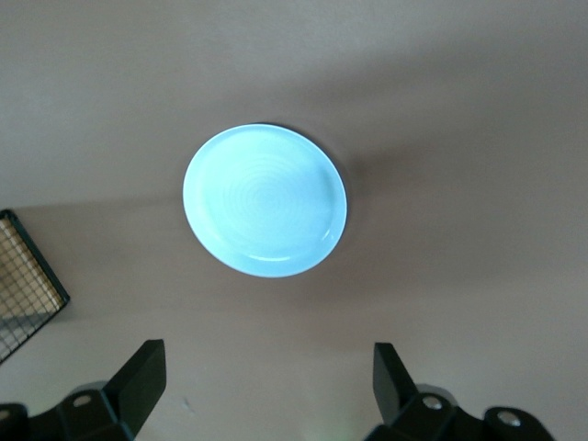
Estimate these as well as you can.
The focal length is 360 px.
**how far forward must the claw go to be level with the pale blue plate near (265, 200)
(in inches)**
The pale blue plate near (265, 200) is 10.2 inches ahead.

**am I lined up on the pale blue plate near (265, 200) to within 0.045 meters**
Nope.

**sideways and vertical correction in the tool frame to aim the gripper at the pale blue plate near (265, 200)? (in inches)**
The sideways and vertical offset from the gripper's axis to the pale blue plate near (265, 200) is 0.9 inches to the left and 2.2 inches up.

